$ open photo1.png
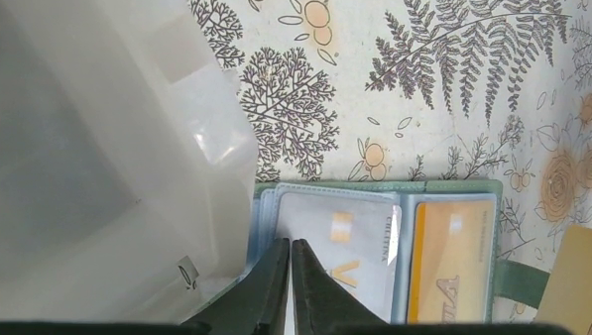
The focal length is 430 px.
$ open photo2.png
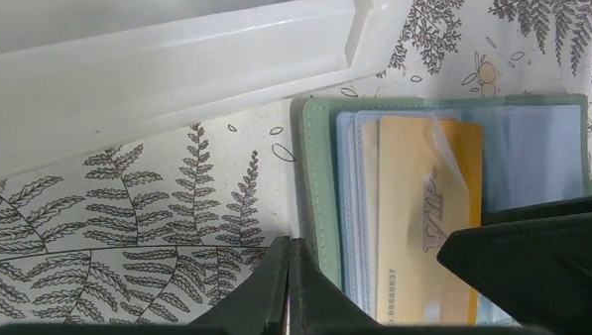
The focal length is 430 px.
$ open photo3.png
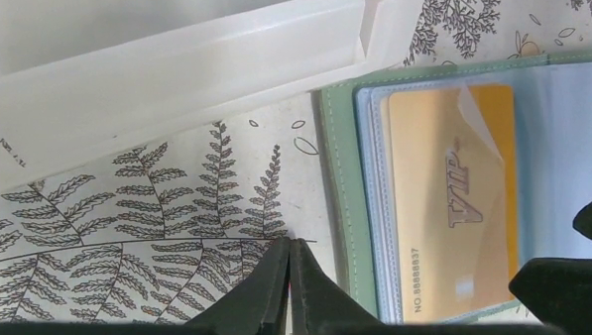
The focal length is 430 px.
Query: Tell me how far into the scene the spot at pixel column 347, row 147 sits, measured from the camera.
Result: 15.6 cm
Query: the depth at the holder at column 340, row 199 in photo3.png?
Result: 15.5 cm
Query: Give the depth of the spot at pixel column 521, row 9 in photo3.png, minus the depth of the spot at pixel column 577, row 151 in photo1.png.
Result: -9.2 cm
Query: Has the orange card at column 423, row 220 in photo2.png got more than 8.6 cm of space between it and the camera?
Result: yes
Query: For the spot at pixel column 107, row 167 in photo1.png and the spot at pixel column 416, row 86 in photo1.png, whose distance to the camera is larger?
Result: the spot at pixel column 416, row 86 in photo1.png
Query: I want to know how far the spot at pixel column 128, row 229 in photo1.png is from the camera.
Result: 12.8 cm
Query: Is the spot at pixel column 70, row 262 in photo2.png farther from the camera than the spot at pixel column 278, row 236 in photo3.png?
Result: no
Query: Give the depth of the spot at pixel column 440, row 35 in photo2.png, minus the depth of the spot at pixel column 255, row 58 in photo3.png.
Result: 7.4 cm
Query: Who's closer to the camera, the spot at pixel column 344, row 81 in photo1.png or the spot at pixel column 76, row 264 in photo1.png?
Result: the spot at pixel column 76, row 264 in photo1.png
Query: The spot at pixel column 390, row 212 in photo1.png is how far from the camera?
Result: 17.1 cm
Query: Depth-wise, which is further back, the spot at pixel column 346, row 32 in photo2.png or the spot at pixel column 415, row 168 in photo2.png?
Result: the spot at pixel column 415, row 168 in photo2.png
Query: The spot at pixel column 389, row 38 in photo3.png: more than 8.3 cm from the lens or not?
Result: yes
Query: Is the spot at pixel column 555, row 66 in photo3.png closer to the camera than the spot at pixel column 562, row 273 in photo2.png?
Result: no
